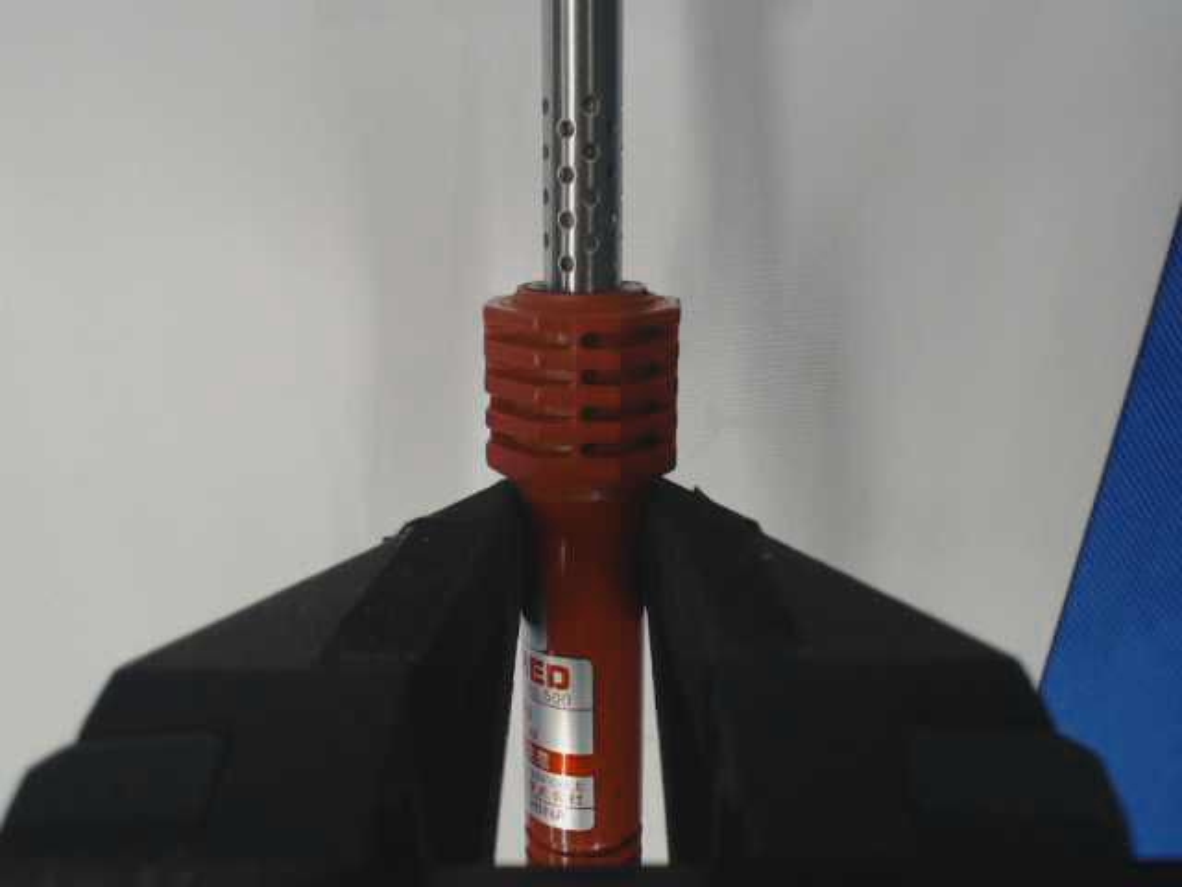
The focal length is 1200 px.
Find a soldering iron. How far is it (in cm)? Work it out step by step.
Pixel: (578, 610)
Endpoints: (488, 434), (676, 434)
Size in pixels = 676 - 488 = 188 px
True size: about 2.4 cm
Depth = focal length * true size / size in pixels = 1200 * 2.4 / 188 = 15.3 cm
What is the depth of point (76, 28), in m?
0.173
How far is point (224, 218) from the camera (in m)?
0.189
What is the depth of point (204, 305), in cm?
19.6
